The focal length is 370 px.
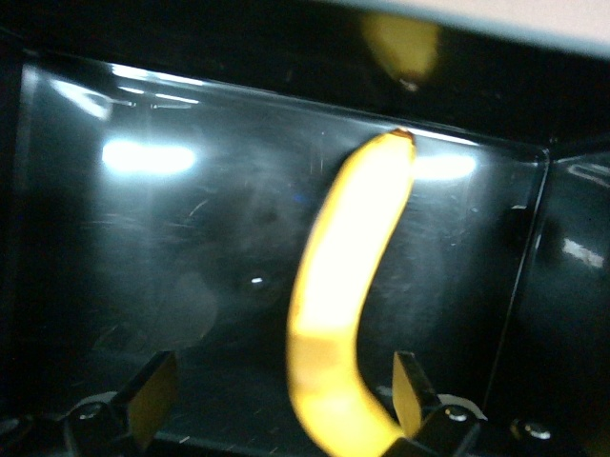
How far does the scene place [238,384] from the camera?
0.22m

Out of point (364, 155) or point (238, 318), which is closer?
point (364, 155)

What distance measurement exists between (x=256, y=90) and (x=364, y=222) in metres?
0.10

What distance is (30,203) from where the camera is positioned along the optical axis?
0.690 ft

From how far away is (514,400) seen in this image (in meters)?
0.21

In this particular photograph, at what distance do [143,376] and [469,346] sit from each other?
18.0 centimetres

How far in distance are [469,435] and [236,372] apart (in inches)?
6.10

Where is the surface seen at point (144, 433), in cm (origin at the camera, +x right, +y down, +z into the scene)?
(-5.4, 6.6, 12.0)

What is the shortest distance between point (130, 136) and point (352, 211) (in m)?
0.13

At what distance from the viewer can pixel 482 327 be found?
8.59 inches

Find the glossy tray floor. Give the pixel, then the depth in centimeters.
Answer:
(172, 248), 21.4 centimeters

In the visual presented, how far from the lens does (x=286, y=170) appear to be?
20.8cm

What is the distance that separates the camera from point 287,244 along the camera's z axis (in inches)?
8.40

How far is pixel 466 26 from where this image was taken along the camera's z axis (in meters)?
0.11

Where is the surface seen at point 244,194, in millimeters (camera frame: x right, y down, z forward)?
(-36, -22, 210)

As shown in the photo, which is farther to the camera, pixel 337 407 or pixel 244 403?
pixel 244 403

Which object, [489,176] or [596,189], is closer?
[596,189]

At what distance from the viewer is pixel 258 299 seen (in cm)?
21.7
